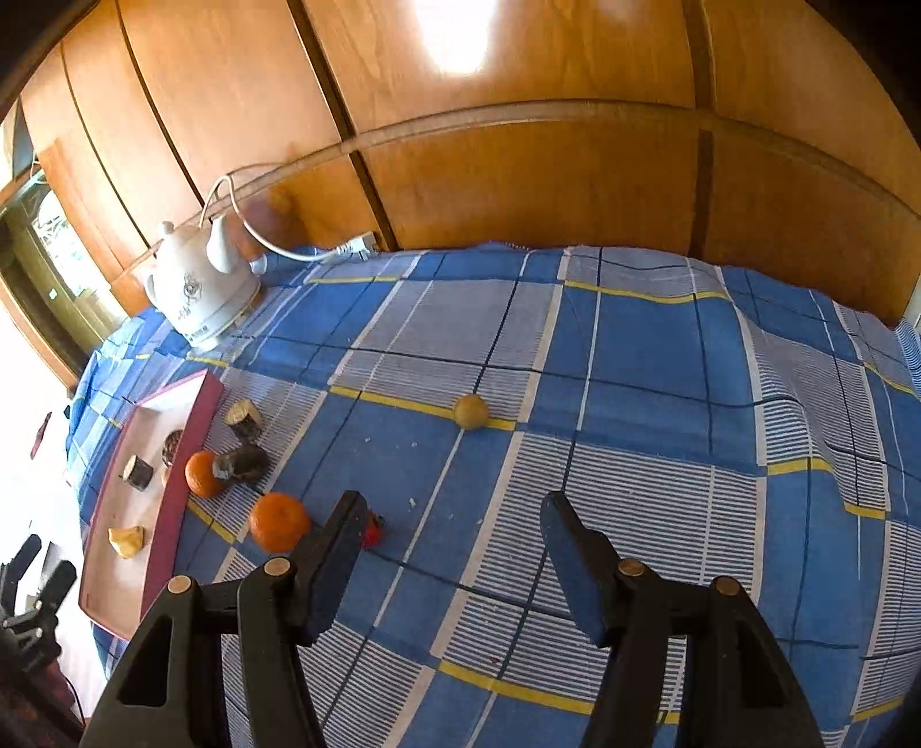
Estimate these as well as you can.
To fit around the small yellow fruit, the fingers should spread 25 millimeters.
